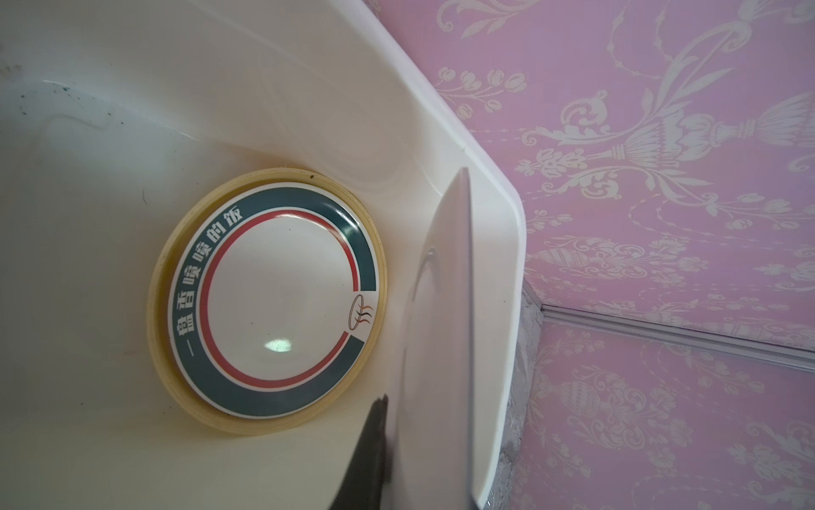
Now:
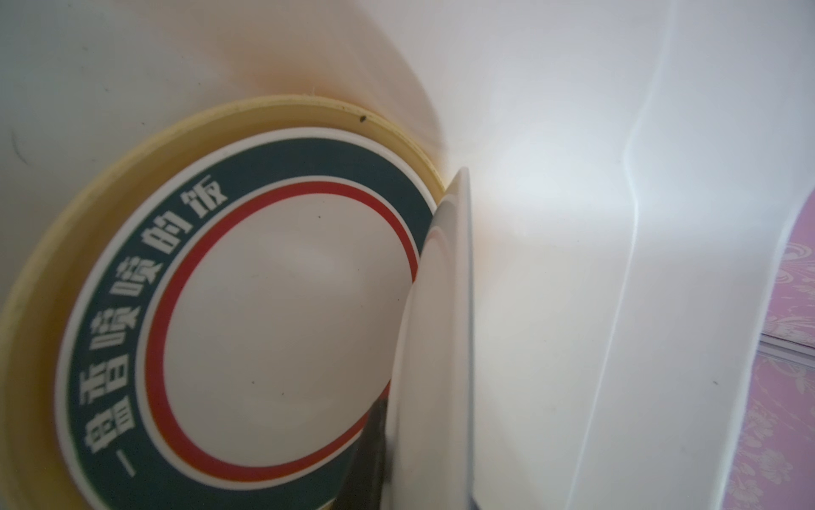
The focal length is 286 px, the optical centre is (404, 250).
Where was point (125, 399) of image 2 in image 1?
[191, 314]
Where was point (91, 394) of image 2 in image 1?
[180, 305]
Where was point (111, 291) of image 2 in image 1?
[192, 257]
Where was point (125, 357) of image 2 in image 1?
[193, 292]
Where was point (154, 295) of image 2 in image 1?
[207, 262]
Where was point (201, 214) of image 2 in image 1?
[230, 224]
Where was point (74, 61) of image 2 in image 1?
[169, 159]
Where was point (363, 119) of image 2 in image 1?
[312, 177]
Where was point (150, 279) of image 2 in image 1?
[206, 254]
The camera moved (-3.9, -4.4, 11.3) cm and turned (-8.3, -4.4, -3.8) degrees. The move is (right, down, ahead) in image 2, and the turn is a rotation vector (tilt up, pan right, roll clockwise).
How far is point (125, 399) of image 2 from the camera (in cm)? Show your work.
Same point in image 1: (191, 314)
Lens distortion: small, but non-square pixels can throw off triangulation
Estimated depth ≈ 9.3 cm
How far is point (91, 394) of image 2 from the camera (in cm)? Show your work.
Same point in image 1: (180, 305)
Lens distortion: small, but non-square pixels can throw off triangulation
Estimated depth ≈ 8.3 cm
